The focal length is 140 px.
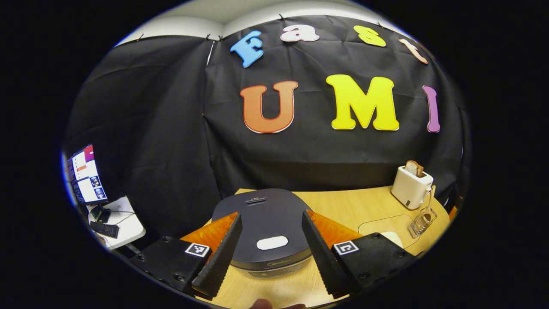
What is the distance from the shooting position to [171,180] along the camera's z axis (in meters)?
0.639

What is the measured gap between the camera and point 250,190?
0.737 m

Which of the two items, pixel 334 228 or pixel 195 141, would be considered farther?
pixel 195 141

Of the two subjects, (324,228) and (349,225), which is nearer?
(324,228)

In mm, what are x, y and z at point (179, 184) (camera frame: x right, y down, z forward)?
(-581, 198, 678)

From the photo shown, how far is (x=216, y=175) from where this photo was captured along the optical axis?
84.8 centimetres

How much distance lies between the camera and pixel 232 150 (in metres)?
0.765

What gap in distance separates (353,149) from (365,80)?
38.0cm

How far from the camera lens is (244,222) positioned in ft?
0.734

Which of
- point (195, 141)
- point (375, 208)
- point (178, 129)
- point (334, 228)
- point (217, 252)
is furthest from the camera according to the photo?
point (195, 141)

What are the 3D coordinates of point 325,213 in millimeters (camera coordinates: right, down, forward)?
(207, 263, 473)

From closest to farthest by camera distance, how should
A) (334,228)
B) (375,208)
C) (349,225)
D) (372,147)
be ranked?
1. (334,228)
2. (349,225)
3. (375,208)
4. (372,147)

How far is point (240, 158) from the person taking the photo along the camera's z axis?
0.757 metres

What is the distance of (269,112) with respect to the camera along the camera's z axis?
666 millimetres

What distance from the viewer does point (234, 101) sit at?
28.31 inches

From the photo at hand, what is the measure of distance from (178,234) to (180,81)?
46.42 inches

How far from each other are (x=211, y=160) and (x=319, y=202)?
27.45 inches

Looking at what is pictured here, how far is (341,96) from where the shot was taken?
0.501 m

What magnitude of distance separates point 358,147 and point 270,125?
443mm

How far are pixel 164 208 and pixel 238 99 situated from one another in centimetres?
90.3

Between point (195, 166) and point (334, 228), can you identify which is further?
point (195, 166)

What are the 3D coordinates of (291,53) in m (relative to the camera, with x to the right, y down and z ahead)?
(0.094, -0.645, 0.544)

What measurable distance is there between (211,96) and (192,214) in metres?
0.905
